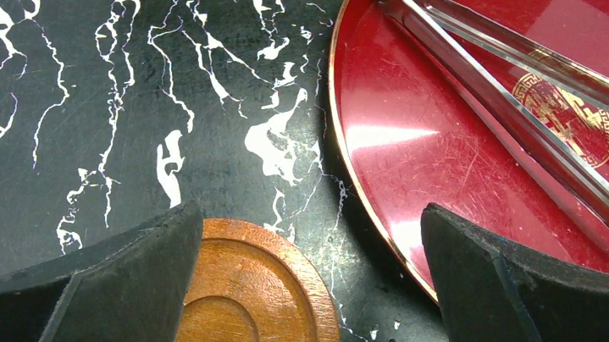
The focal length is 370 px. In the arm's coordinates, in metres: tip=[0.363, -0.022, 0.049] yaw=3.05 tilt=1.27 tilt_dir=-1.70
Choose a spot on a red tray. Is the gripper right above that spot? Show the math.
Red tray: pixel (594, 6)
Where the gripper would land: (302, 229)
Gap right in the picture ≈ 0.213 m
Gap up in the picture ≈ 0.171 m
Picture right, in the arm's axes = (cos(yaw), sin(yaw)) = (cos(3.05), sin(3.05)) = (-0.996, 0.091)
Picture up, in the arm's axes = (-sin(yaw), cos(yaw)) = (-0.091, -0.996)
Move = gap right × picture right + gap up × picture up = 0.213 × (-0.996, 0.091) + 0.171 × (-0.091, -0.996) = (-0.228, -0.151) m
Goal = tip + move = (0.363, -0.022) + (-0.228, -0.151) = (0.135, -0.173) m
Distance to move = √((-0.228)² + (-0.151)²) = 0.273 m
Lined up (within 0.02 m)? 0.273 ≥ 0.02, so no
